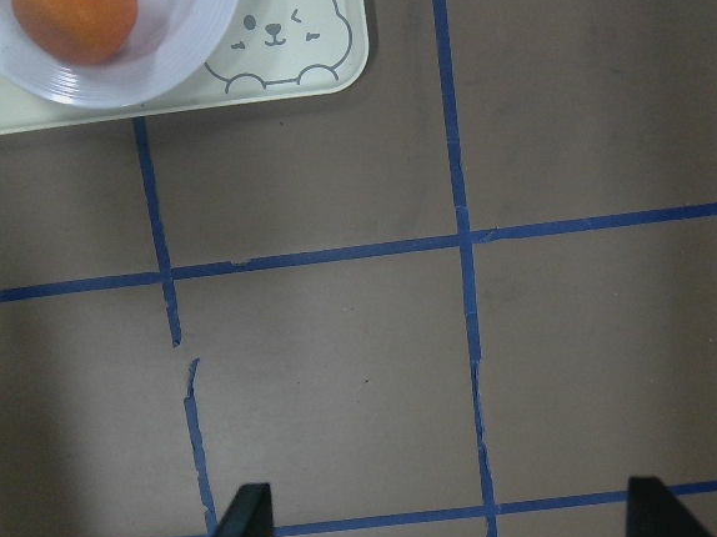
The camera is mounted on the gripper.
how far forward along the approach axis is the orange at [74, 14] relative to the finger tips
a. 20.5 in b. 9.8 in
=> b
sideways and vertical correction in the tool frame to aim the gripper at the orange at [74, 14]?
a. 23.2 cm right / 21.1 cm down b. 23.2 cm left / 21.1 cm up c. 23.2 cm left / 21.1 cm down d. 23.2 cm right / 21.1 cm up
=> b
